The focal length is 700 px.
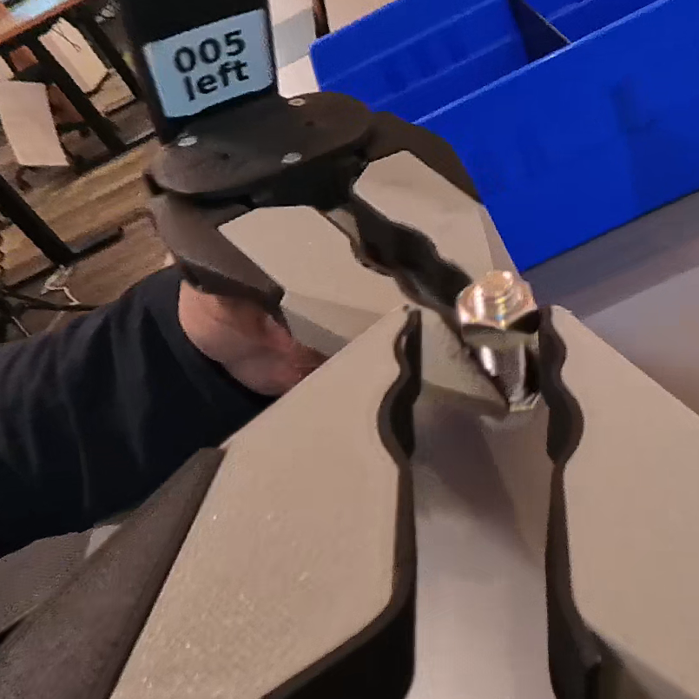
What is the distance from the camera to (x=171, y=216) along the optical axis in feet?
0.733

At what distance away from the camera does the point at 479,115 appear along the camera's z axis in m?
0.304

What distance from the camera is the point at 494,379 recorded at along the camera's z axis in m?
0.157

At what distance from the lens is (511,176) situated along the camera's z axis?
325mm

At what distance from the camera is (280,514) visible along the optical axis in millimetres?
86

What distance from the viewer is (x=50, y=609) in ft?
0.258

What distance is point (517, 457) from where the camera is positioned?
27.6cm
